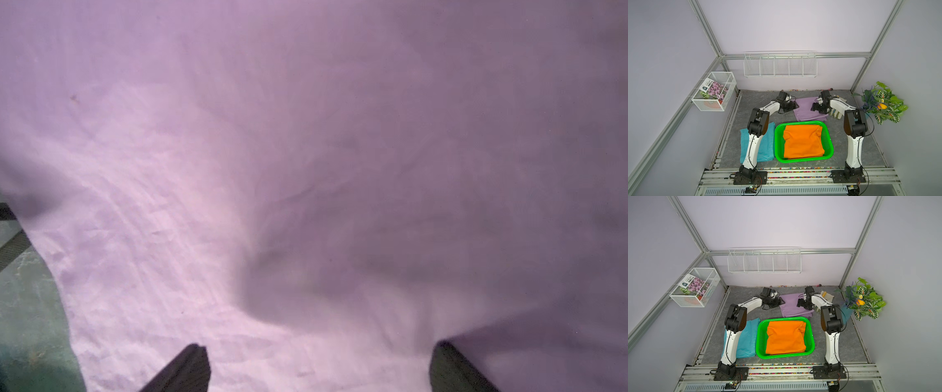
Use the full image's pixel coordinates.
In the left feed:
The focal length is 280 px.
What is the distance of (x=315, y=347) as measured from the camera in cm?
9.9

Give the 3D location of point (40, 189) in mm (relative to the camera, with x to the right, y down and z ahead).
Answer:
(-130, -2, 131)

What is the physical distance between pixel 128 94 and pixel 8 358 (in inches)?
11.81

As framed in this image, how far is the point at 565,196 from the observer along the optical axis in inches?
2.79

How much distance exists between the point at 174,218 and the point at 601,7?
134mm

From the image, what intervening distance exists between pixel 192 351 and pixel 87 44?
11.1cm

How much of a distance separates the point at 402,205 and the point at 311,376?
6.8 centimetres

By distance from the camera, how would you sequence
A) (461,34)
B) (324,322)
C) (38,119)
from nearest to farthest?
1. (461,34)
2. (324,322)
3. (38,119)

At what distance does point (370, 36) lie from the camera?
0.079 metres

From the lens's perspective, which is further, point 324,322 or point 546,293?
point 324,322

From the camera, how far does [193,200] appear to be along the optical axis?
104 mm

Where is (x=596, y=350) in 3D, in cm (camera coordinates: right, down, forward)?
(7.6, 3.9, 7.3)

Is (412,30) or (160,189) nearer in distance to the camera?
(412,30)

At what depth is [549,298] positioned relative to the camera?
0.075 m

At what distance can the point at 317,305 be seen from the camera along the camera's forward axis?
0.317ft

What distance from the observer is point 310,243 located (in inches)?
3.77

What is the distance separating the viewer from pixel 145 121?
0.340ft
